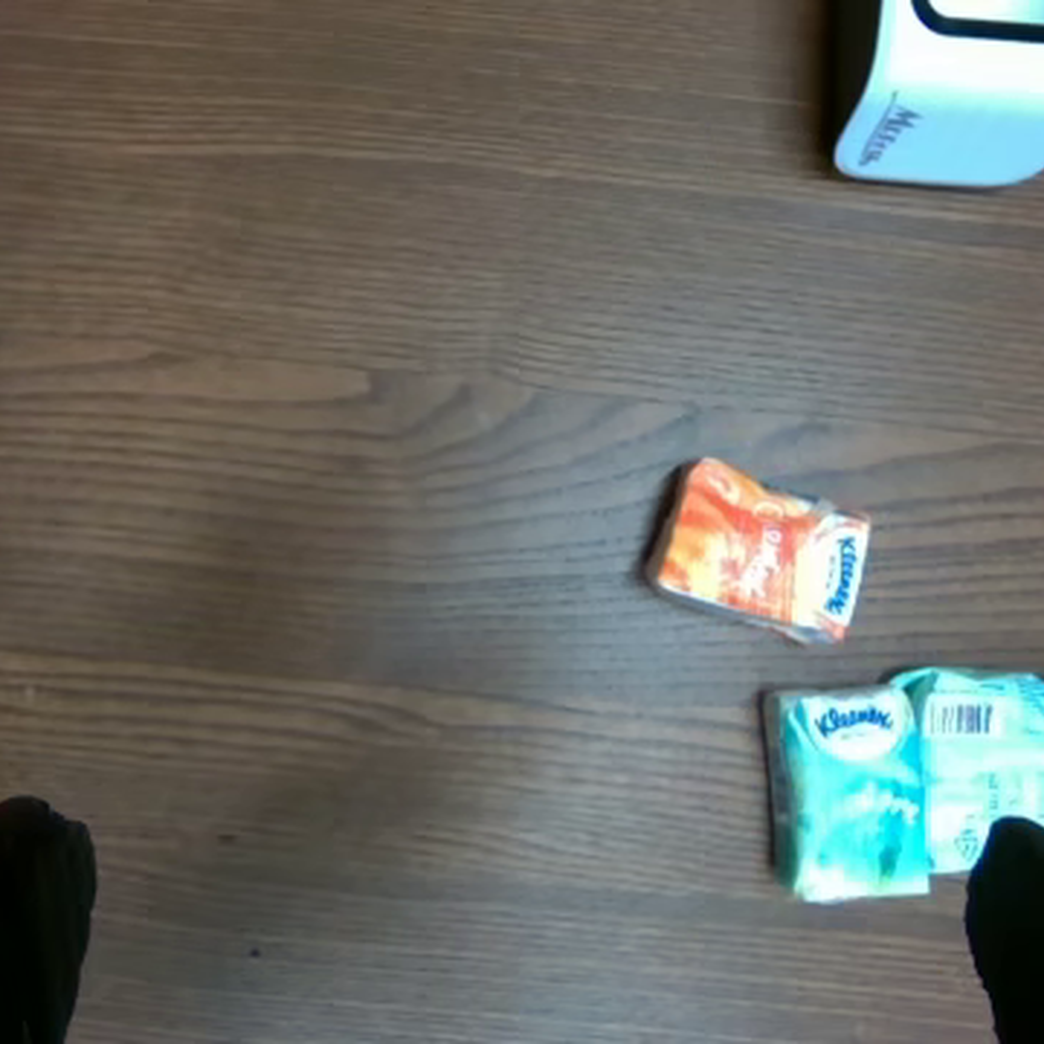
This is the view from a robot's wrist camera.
Would a line sliding down from the top of the photo reach the orange packet at (761, 555) before the white scanner? Return JSON. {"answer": "no"}
Suppose a straight sweep across the picture passes the orange packet at (761, 555) and then the white scanner. Does it end on the right or left side? Return JSON. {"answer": "right"}
Is the white scanner's center x pixel coordinate greater than the orange packet at (761, 555)'s? Return JSON. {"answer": "yes"}
If the teal packet at (839, 735) slid sideways at a constant speed, which way, left or right, would get it out of the photo later? Return JSON. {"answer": "left"}
